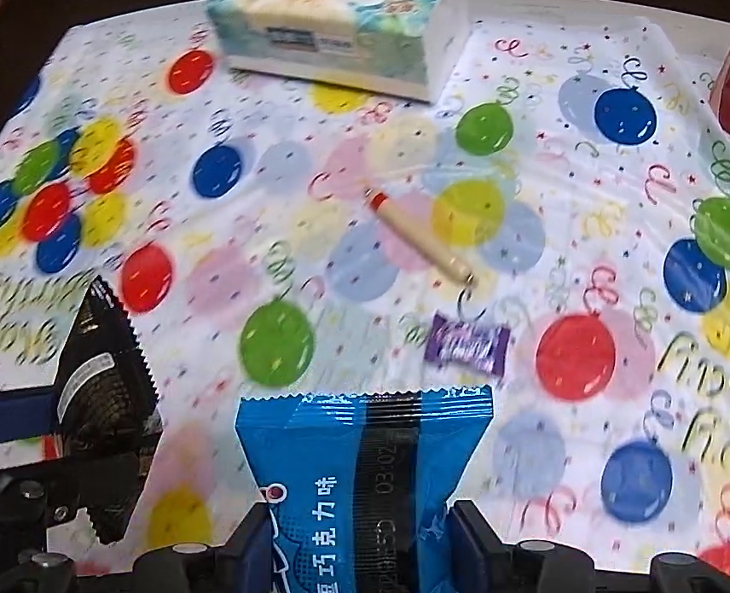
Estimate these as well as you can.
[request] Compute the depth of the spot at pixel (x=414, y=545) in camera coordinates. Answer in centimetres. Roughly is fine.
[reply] Depth: 12 cm.
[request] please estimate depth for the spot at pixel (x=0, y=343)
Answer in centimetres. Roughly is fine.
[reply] About 39 cm from the camera.
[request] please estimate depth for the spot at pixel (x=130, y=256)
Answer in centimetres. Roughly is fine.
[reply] Roughly 40 cm.
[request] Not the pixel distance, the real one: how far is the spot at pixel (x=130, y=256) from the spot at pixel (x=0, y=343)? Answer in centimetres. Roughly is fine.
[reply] That's roughly 11 cm.
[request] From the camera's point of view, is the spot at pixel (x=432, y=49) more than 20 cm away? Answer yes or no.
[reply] Yes.
